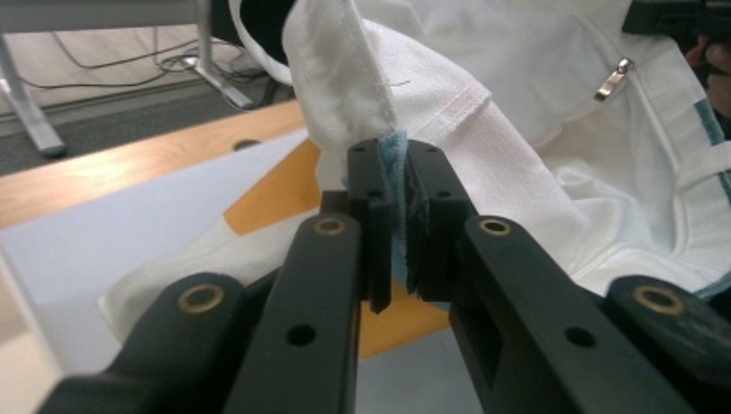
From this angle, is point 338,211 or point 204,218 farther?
point 204,218

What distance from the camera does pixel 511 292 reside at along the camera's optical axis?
6.2 centimetres

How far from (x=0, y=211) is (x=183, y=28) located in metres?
2.009

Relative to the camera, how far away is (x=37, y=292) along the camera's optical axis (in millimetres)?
301

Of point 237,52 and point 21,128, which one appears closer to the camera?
point 21,128

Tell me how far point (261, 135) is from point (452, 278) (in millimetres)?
521

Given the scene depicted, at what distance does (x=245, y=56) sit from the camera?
2.114 metres

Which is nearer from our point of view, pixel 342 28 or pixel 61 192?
pixel 342 28

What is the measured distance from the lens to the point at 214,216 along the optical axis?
404mm

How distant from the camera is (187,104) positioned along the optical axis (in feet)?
5.447

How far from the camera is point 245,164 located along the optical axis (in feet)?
1.565

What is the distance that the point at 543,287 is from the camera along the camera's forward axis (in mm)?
63

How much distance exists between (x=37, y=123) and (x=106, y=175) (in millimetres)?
1215

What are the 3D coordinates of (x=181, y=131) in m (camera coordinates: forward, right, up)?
(0.524, -0.258, 0.106)

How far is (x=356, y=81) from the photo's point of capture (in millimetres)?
125

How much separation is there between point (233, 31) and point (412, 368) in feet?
6.452

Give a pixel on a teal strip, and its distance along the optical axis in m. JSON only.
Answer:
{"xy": [397, 150], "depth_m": 0.111}

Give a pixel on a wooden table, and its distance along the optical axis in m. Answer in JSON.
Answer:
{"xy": [130, 164], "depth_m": 0.453}

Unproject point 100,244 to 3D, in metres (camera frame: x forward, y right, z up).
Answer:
(0.346, -0.247, -0.034)
